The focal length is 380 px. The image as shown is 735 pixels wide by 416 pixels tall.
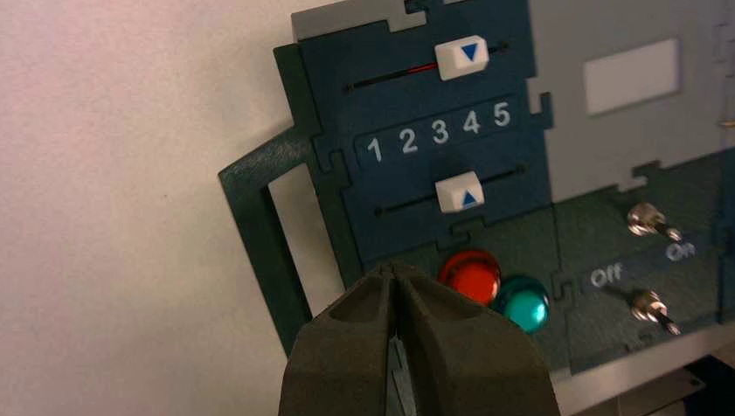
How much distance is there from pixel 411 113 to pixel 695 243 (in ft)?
0.59

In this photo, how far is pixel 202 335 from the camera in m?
0.27

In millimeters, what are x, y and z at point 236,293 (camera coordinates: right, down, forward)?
(-91, 59, 262)

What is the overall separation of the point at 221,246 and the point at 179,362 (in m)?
0.09

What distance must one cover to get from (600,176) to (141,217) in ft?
0.88

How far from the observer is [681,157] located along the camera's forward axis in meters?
0.19

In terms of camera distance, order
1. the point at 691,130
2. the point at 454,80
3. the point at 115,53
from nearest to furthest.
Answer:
the point at 454,80
the point at 691,130
the point at 115,53

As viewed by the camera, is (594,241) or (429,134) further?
(594,241)

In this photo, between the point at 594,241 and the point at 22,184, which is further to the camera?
the point at 22,184

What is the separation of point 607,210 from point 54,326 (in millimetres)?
344

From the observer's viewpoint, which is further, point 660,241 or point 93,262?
point 93,262

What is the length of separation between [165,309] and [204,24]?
185 millimetres

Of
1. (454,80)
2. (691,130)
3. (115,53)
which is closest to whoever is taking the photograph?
(454,80)

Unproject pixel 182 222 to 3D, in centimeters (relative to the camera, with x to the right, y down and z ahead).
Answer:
(-12.0, 0.9, 24.4)

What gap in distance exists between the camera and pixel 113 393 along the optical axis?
0.872ft

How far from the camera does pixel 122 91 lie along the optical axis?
0.727ft

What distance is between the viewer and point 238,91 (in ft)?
0.76

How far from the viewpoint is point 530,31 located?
164mm

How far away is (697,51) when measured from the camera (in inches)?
7.10

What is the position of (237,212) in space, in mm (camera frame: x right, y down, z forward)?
(-56, 2, 162)

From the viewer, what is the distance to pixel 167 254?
248 mm

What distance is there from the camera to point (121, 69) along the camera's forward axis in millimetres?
219

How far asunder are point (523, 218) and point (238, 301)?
19.4 centimetres
